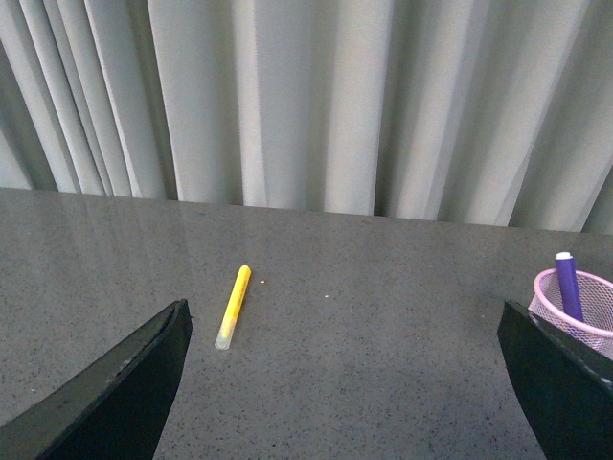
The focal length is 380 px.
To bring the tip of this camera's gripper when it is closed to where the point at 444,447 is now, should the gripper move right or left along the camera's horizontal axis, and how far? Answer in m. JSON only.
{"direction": "right", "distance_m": 0.110}

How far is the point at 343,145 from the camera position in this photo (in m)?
0.612

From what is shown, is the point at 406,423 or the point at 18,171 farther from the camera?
the point at 18,171

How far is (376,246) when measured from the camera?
59.3cm

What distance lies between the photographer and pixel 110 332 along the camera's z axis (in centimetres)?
42.0

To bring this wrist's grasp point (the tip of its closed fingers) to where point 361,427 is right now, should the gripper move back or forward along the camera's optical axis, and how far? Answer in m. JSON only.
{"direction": "forward", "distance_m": 0.235}

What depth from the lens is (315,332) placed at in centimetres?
43.3

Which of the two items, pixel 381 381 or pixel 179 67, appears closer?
pixel 381 381

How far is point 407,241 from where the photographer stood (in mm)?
611

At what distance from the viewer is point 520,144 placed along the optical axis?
0.585 metres

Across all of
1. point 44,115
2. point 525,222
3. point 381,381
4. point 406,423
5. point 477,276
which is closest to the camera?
point 406,423

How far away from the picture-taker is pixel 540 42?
0.512 m

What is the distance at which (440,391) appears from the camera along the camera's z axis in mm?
372

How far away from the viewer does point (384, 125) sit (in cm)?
60.7

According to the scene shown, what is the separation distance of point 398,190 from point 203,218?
340 millimetres

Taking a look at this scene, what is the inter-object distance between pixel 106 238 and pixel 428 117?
1.722 ft

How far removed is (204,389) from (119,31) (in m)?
0.506

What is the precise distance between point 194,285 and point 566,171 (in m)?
0.597

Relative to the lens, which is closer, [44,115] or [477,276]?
[477,276]

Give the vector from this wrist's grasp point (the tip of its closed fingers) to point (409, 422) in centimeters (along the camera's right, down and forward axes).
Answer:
(8.4, 14.7, 24.1)

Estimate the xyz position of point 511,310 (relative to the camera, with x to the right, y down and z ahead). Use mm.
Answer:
(51, 19, 95)

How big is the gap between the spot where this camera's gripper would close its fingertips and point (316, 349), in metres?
0.326

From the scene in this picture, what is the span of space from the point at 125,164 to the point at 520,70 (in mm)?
639

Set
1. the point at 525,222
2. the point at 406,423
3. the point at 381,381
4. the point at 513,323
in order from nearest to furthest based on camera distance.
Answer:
the point at 513,323
the point at 406,423
the point at 381,381
the point at 525,222

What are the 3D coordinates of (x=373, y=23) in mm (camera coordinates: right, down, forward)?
(89, -283, 507)

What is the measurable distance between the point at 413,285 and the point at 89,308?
0.407 metres

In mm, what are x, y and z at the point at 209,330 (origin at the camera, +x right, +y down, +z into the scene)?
(-109, 106, 428)
